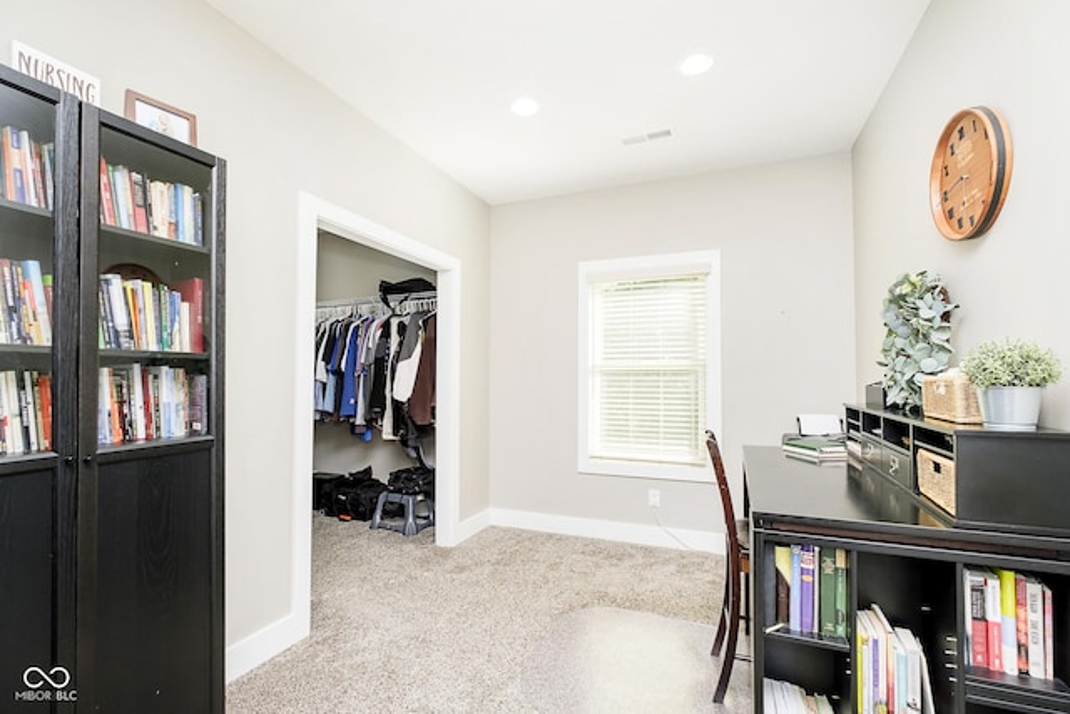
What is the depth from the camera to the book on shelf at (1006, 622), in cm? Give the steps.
Edge pixels: (1006, 570), (1011, 675)
True size parallel to the image plane ~ 23.8 cm
Apparent size = sqrt((1011 - 1006)**2 + (675 - 570)**2) = 105 px
Focal length ~ 490 px
Distance from the camera = focal length * true size / apparent size = 490 * 23.8 / 105 = 111.1 cm
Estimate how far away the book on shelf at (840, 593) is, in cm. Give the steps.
Edge pixels: (841, 548), (841, 637)
True size parallel to the image plane ~ 23.2 cm
Apparent size = 637 - 548 = 89 px
Distance from the camera = focal length * true size / apparent size = 490 * 23.2 / 89 = 127.7 cm
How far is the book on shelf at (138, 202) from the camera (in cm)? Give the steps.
Edge pixels: (137, 173), (142, 233)
True size parallel to the image plane ~ 18.2 cm
Apparent size = sqrt((142 - 137)**2 + (233 - 173)**2) = 60 px
Distance from the camera = focal length * true size / apparent size = 490 * 18.2 / 60 = 148.6 cm
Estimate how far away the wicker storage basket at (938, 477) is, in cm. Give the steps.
Edge pixels: (918, 449), (955, 515)
True size parallel to the image plane ~ 19.8 cm
Apparent size = sqrt((955 - 918)**2 + (515 - 449)**2) = 76 px
Distance from the camera = focal length * true size / apparent size = 490 * 19.8 / 76 = 127.7 cm
